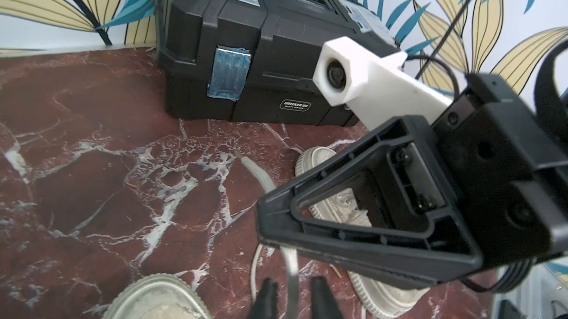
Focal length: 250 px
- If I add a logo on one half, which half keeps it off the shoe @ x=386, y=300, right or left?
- Left.
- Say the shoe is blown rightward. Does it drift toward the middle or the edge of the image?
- The edge.
